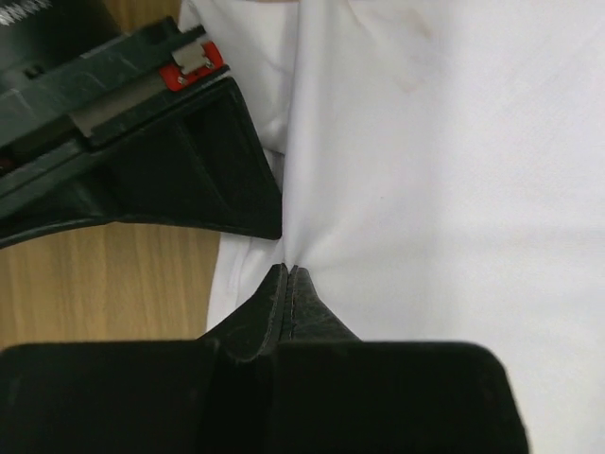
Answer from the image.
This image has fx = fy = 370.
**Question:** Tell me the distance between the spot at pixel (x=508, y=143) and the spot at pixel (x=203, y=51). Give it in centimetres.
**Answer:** 14.7 centimeters

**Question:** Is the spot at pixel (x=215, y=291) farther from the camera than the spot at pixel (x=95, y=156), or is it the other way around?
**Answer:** the spot at pixel (x=215, y=291)

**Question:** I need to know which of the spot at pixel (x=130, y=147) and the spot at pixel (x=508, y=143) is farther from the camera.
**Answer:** the spot at pixel (x=508, y=143)

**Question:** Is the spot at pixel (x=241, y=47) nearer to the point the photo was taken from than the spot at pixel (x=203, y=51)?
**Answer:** no

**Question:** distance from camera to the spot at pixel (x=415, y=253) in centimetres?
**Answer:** 18.6 centimeters

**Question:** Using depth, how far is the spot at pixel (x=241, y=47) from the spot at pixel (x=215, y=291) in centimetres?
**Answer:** 12.4 centimeters

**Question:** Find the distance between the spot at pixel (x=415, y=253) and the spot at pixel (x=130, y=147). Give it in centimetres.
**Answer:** 13.6 centimeters

